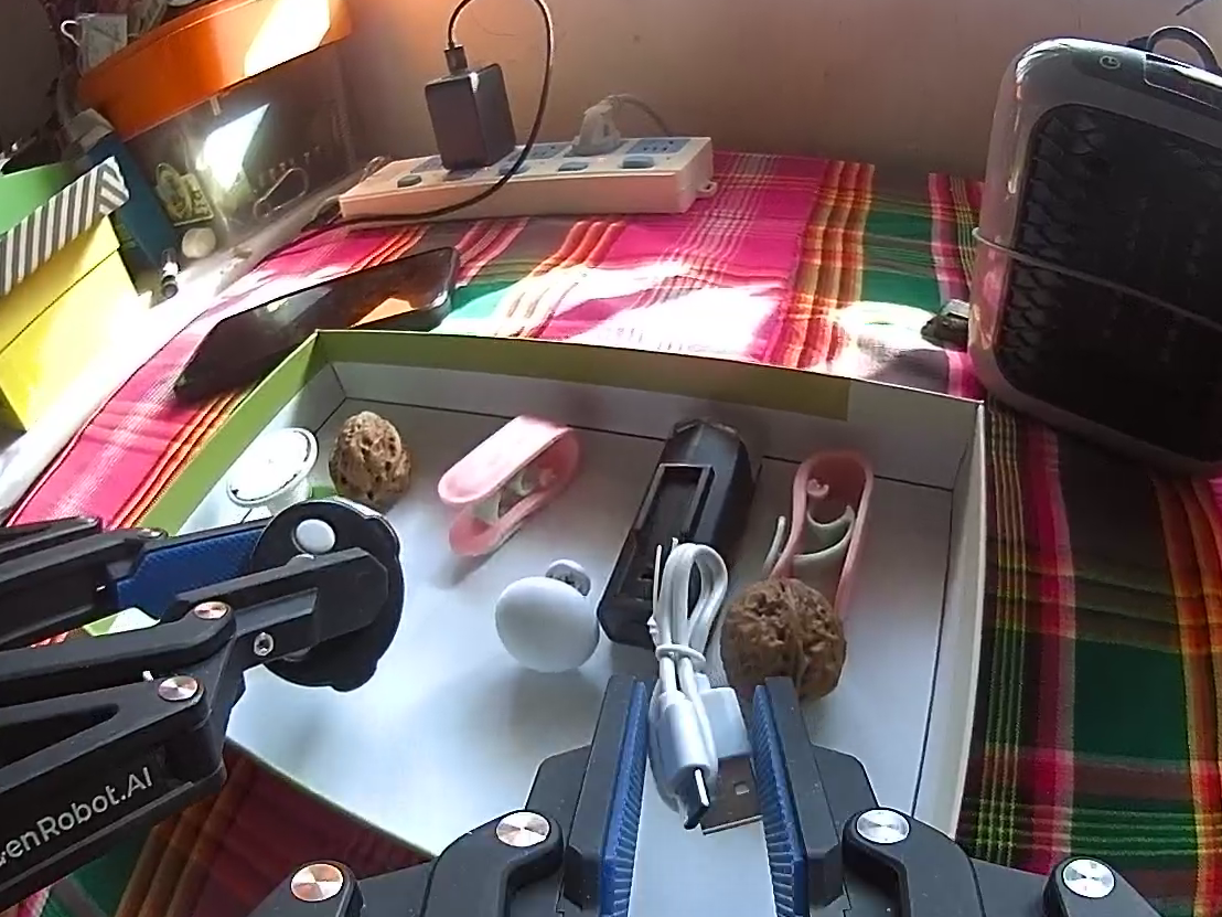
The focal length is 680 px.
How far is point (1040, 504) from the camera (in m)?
0.193
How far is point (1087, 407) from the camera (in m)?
0.192
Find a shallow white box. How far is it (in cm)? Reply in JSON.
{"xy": [442, 745], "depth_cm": 15.5}
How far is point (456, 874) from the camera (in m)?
0.067
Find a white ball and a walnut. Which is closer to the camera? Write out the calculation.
White ball: at (546, 621), depth ≈ 15.5 cm
Walnut: at (368, 461), depth ≈ 19.2 cm
Compare the depths: 15.5 < 19.2
Answer: white ball
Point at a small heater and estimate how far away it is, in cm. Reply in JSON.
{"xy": [1159, 217], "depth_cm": 14.1}
